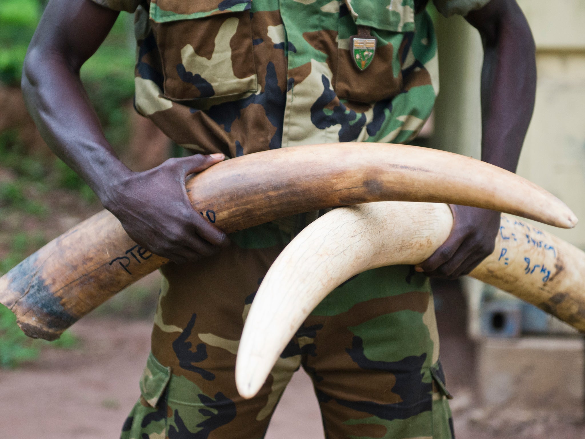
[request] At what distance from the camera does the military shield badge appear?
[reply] 124 centimetres.
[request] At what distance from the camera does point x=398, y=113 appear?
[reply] 129 centimetres.
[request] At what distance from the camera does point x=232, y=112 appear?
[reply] 125 centimetres.
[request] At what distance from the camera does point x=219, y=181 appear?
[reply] 116 centimetres.
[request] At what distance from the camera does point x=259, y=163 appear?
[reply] 116 centimetres.
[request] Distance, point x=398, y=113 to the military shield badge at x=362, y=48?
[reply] 11 centimetres.
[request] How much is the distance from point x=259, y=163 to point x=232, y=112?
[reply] 12 centimetres.
